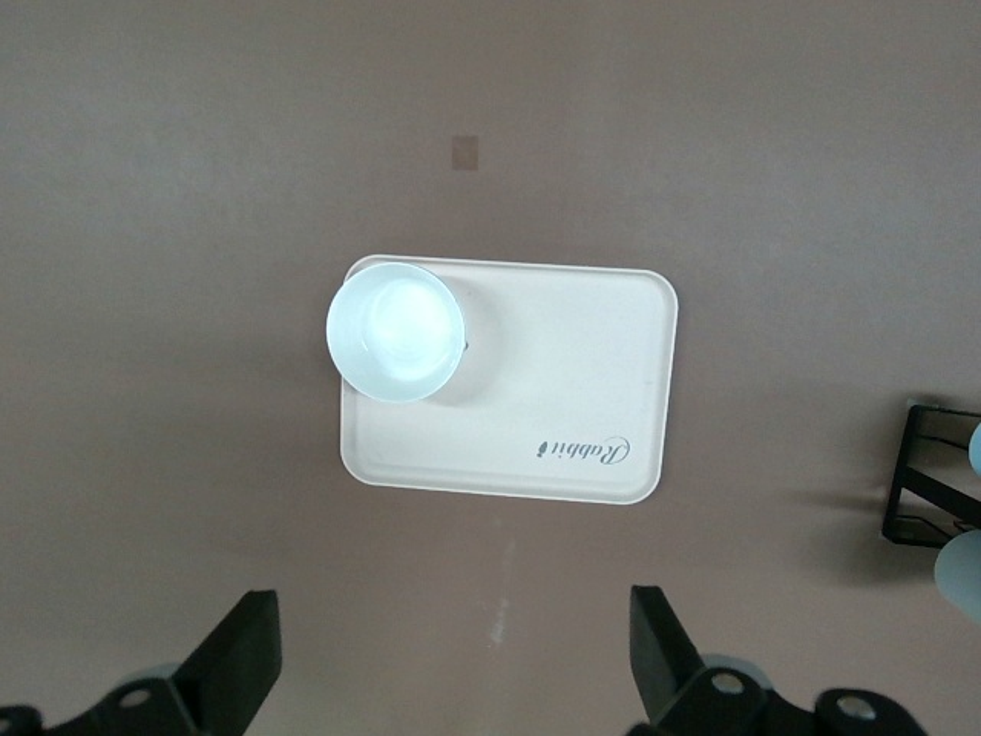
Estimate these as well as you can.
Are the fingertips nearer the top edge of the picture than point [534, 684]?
yes
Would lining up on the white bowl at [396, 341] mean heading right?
no
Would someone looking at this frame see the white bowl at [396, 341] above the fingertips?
yes
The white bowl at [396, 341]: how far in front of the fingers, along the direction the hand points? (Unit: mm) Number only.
387
